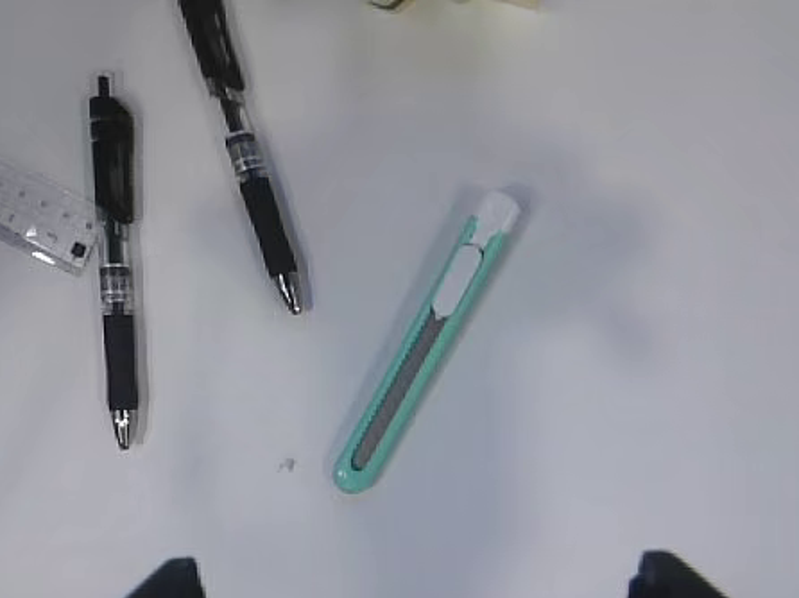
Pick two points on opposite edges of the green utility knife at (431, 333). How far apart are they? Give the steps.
Real size ≈ 12.8 cm
Opposite edges: (344, 491), (507, 197)
Size in the image = √((507 − 344)² + (491 − 197)²) = 336 px
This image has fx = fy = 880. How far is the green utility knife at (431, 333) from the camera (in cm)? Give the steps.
Distance = focal length × real size ÷ size in the image = 880 × 12.8 ÷ 336 = 33.5 cm
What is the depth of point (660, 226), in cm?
32.7
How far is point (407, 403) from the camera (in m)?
0.335
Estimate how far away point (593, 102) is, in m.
0.329
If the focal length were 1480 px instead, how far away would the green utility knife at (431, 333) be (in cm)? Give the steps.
Distance = focal length × real size ÷ size in the image = 1480 × 12.8 ÷ 336 = 56.4 cm
